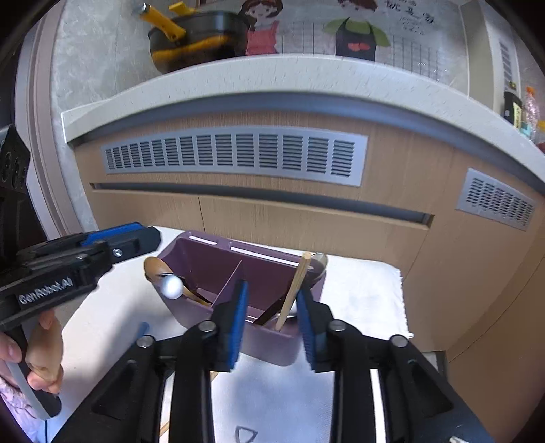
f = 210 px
The range from the camera to the spot at [173, 107] is 292 mm.
Relative to the spot at [231, 407], the spot at [343, 181] is further back by 130 mm.
Comparing the spot at [340, 98] with the spot at [103, 168], the object at greater depth is the spot at [103, 168].
The distance from the camera to the spot at [151, 323] comes out to 256 mm.
distance from the spot at [340, 98] to the spot at [151, 323] is roughly 421 mm
